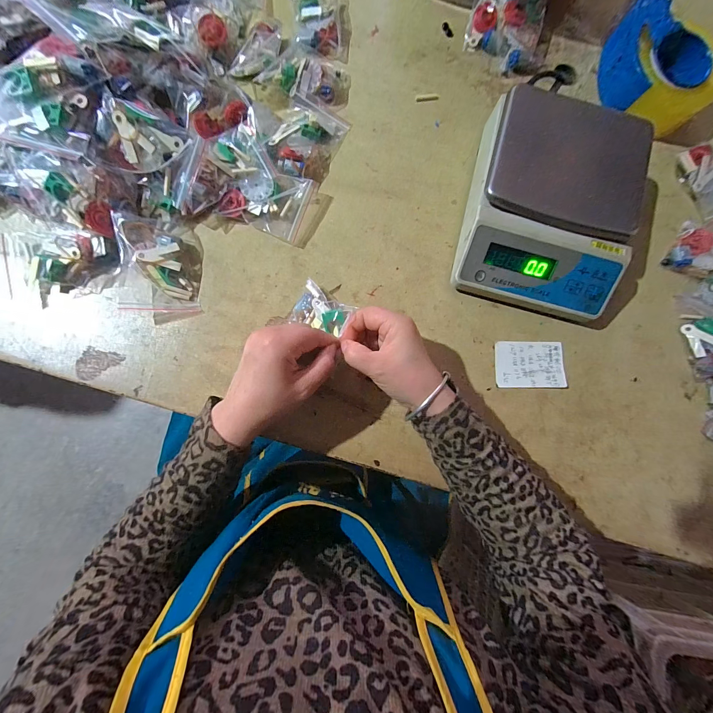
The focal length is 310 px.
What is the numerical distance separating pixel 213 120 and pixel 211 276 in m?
0.187

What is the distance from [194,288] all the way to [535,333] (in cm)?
43.6

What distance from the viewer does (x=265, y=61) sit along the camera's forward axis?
15.68 inches

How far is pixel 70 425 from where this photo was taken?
40.24 inches

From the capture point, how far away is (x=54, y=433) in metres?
1.014

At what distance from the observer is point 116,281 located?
1.223 feet

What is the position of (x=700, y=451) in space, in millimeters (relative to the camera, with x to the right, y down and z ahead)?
(448, 124, 402)

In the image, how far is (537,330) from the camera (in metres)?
0.403

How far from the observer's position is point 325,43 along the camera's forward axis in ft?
1.375

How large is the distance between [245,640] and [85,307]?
38.5 centimetres

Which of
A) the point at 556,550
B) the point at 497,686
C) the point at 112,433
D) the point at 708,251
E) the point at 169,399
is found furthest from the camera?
the point at 112,433

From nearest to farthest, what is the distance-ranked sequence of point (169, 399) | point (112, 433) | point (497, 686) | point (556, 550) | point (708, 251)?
1. point (497, 686)
2. point (556, 550)
3. point (169, 399)
4. point (708, 251)
5. point (112, 433)

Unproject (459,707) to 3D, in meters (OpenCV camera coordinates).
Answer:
(0.061, 0.209, 0.183)

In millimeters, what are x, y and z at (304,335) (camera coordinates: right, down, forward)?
(-49, -19, 292)

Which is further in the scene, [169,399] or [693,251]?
[693,251]

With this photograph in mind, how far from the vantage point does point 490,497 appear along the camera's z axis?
311mm

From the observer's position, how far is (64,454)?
39.88 inches

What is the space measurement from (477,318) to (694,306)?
0.995 feet

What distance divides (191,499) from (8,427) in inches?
47.30

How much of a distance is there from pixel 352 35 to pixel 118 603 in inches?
27.56

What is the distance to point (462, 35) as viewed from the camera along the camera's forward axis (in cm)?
44.4

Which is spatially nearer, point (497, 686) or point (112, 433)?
point (497, 686)

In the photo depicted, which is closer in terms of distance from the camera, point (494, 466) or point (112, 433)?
point (494, 466)
